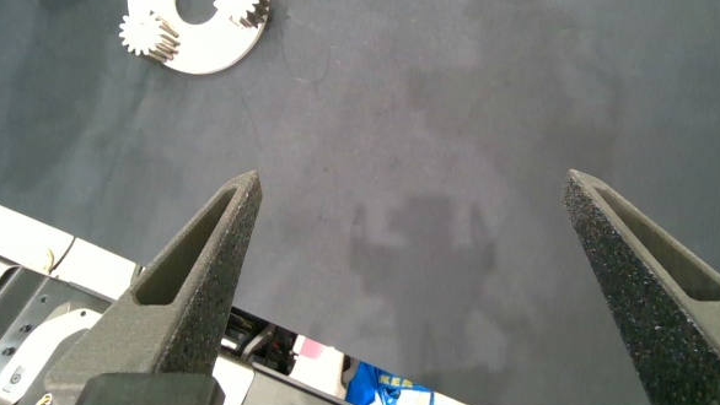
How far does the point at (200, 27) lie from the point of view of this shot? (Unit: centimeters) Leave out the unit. 37.9
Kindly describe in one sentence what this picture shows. The picture shows a gripper's two fingers spread over a mostly empty dark grey surface, on which a shadow falls, with a pale ring-shaped part bearing toothed gears near the top left and assorted equipment beyond the surface's edge at the bottom left.
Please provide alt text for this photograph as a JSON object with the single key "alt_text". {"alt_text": "Two dark, speckled gripper fingers above a dark grey surface, with a pale ring-shaped part carrying small gears at the upper left."}
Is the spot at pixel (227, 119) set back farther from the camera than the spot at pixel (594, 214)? Yes
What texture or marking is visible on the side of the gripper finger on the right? Fine pale speckles on a dark, grainy surface
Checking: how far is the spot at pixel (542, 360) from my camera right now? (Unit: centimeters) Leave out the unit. 35.6
